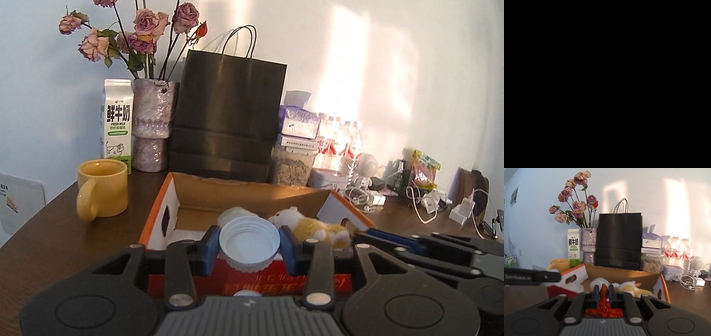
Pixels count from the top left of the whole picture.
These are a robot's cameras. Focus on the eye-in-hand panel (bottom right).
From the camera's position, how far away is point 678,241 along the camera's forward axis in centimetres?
55.1

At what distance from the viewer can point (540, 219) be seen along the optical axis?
1013 mm

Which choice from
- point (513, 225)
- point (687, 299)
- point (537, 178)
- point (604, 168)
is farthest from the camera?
point (513, 225)

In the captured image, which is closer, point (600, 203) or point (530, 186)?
point (600, 203)

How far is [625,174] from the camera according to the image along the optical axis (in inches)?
24.66

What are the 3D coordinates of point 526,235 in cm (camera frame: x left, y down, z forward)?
(104.9, -23.8, 116.3)

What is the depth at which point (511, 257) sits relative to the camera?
4.089ft

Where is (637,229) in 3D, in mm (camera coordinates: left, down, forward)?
(-155, -118, 545)

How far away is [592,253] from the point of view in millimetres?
689

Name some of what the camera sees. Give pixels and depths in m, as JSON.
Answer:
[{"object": "plush toy", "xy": [633, 287], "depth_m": 0.296}]

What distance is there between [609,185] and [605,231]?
1.170ft

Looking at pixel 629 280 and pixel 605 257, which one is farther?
pixel 605 257

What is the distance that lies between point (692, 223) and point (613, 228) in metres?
0.499

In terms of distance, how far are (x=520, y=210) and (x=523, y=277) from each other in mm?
1803

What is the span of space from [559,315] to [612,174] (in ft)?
2.817

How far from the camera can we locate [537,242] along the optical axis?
107.5 cm

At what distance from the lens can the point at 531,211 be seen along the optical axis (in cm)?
107.4

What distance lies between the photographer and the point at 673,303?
29.6 centimetres
